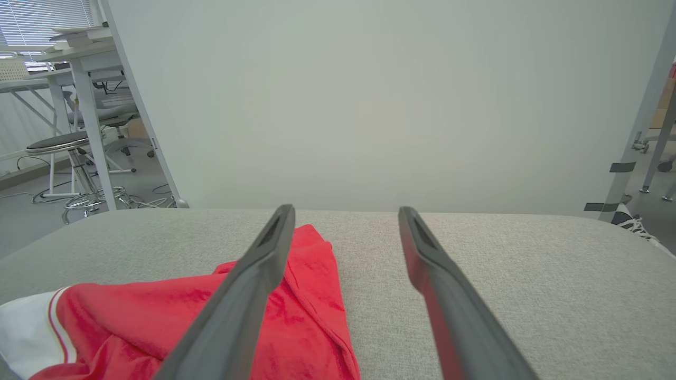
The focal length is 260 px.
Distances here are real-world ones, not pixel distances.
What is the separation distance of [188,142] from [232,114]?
0.626 feet

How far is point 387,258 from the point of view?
330 millimetres

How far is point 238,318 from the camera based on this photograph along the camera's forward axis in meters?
0.063

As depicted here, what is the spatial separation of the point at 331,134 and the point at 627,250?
0.543 meters

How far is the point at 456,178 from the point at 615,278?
345 mm

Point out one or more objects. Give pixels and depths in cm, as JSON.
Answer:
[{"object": "garment", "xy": [166, 308], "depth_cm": 23.4}]

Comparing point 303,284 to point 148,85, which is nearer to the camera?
point 303,284

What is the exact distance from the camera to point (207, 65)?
0.627m

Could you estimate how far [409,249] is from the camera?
90 mm

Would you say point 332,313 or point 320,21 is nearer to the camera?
point 332,313

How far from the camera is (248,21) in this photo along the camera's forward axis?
1.827 feet

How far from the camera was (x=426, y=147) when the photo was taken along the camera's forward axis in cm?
58.0

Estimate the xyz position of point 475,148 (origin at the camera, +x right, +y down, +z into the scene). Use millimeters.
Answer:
(298, -91, 554)

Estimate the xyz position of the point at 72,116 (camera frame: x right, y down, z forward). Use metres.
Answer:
(-1.622, -0.453, 1.500)

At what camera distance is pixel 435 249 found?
0.271 feet

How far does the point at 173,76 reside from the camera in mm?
666

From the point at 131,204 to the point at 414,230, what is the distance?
1.877 m
